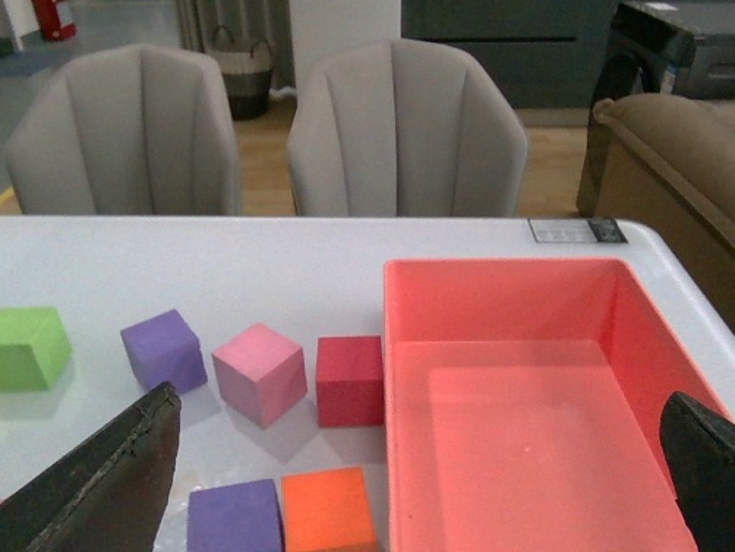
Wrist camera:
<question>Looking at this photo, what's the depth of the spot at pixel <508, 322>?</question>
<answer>24.6 inches</answer>
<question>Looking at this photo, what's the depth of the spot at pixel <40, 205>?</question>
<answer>45.1 inches</answer>
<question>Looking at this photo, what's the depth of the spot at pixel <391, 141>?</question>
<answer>43.0 inches</answer>
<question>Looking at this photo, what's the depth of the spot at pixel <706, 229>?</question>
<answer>47.5 inches</answer>
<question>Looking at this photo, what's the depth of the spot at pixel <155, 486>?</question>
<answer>3.5 inches</answer>
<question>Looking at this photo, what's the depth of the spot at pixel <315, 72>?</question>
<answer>41.8 inches</answer>
